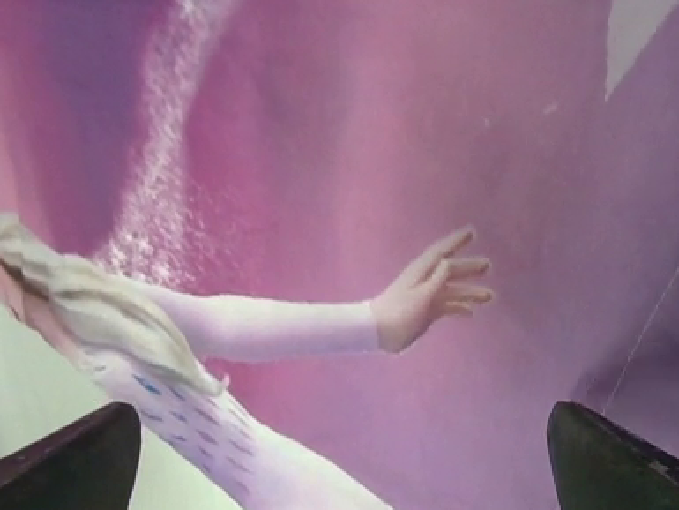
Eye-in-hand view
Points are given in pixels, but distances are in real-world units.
The spot at pixel <147, 127> and the spot at pixel <383, 367> are 104mm apart.
From the viewpoint of this photo, the spot at pixel <260, 479> is 262mm away.
Of the spot at pixel <678, 299> and the spot at pixel <205, 82>, the one farther from the camera is the spot at pixel <205, 82>.
The camera sees the spot at pixel <147, 127> at a depth of 220mm.
The picture puts the spot at pixel <383, 367> at a depth of 194mm.
The spot at pixel <542, 207> lies at roughly 144mm from the camera.
